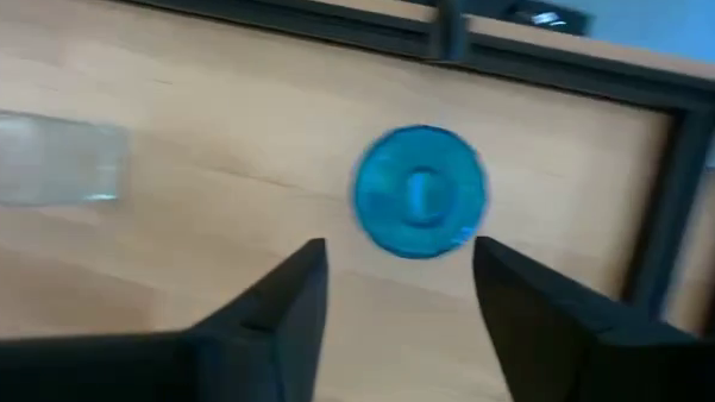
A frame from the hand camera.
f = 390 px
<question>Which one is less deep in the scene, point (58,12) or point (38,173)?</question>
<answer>point (38,173)</answer>
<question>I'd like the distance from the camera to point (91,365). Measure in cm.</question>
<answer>~3.7 cm</answer>
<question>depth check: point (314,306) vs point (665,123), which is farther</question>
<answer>point (665,123)</answer>
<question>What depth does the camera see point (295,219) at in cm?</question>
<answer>~27.3 cm</answer>
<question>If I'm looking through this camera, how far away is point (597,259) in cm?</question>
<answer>~25.6 cm</answer>
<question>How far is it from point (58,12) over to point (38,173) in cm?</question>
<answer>~13.9 cm</answer>
